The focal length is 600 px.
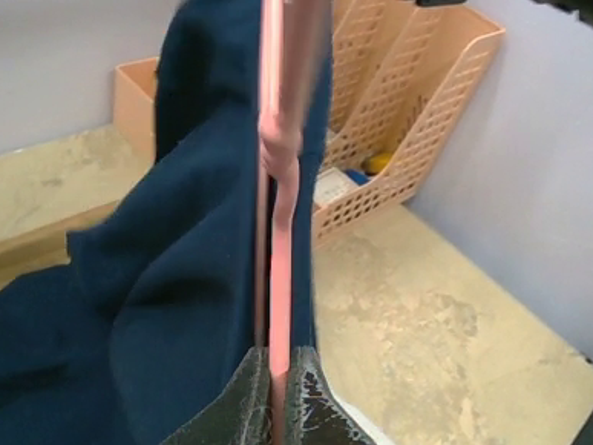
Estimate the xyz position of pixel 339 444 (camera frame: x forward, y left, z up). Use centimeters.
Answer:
(8.4, -0.6, -3.2)

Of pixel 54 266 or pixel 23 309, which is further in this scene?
pixel 54 266

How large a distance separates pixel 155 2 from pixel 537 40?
474 millimetres

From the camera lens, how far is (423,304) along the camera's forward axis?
0.755m

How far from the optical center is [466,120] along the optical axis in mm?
823

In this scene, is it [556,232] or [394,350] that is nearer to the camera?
[394,350]

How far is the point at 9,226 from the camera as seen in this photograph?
0.665 m

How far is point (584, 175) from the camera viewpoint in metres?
0.734

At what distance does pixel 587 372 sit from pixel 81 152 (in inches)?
28.12

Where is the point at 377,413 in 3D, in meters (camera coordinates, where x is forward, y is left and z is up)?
(0.622, -0.087, -0.203)

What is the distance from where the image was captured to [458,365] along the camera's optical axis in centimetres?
69.9

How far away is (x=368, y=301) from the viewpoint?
0.731 meters

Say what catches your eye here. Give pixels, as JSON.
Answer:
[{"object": "shirt", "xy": [172, 270]}]

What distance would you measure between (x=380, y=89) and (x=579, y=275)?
14.33 inches

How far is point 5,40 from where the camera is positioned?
2.168ft

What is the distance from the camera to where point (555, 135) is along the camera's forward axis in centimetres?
74.3

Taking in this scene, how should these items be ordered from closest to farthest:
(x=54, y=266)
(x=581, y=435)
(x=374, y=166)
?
1. (x=54, y=266)
2. (x=581, y=435)
3. (x=374, y=166)

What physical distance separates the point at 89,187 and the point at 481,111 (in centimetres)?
51.8
